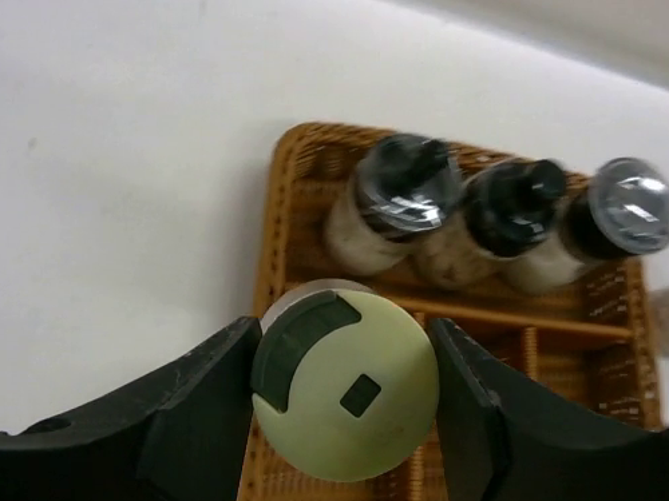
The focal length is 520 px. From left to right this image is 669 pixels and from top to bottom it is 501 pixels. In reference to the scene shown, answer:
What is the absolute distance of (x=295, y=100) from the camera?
0.441 metres

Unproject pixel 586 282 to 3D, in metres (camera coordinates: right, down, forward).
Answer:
(0.214, 0.027, 0.430)

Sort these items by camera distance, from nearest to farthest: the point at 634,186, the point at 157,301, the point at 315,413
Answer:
the point at 315,413 → the point at 634,186 → the point at 157,301

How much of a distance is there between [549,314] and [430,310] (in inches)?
5.62

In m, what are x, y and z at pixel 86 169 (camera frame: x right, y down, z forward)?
(-0.175, -0.057, 0.379)

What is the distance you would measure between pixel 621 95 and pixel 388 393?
0.550 meters

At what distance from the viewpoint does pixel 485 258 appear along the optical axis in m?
0.340

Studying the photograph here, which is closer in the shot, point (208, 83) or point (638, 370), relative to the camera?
point (638, 370)

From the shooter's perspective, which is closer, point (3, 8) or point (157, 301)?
point (157, 301)

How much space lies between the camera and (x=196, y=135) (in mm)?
409

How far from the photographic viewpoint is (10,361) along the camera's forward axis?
1.070 ft

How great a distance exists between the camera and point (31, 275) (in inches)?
13.63

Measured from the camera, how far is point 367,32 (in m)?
0.487

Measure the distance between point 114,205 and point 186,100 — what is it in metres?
0.103

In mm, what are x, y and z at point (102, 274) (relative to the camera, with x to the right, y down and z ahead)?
(-155, 17, 357)

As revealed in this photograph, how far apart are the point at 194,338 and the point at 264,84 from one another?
0.217 m

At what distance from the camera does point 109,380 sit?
335 millimetres

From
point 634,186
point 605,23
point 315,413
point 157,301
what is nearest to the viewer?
point 315,413

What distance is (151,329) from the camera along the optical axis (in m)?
0.352

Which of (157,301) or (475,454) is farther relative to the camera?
(157,301)

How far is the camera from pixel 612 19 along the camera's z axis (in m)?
0.533

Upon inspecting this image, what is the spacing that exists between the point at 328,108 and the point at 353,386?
1.172 ft

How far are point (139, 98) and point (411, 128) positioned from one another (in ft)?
0.729
